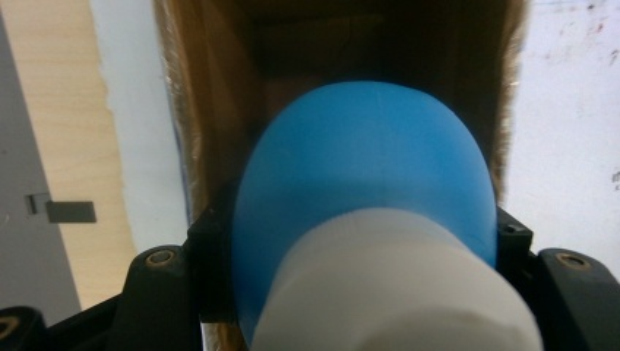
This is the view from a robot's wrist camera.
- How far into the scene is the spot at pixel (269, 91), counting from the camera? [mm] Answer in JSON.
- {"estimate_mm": 250}
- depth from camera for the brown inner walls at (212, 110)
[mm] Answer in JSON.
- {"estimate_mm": 117}
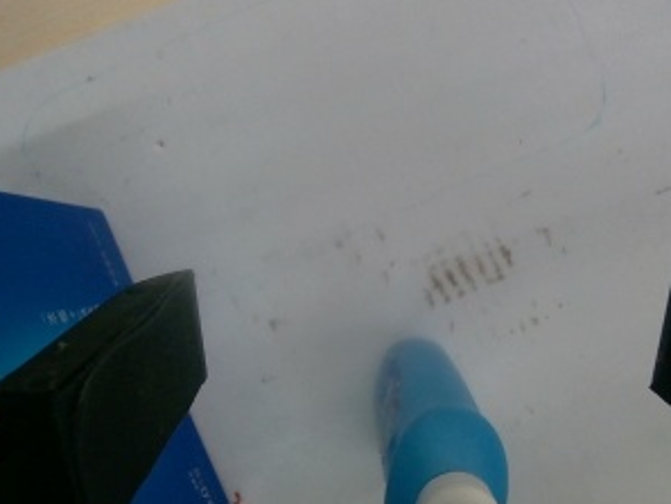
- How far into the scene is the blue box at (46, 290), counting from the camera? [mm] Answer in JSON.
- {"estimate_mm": 274}
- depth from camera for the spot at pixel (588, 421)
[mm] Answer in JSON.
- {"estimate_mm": 358}
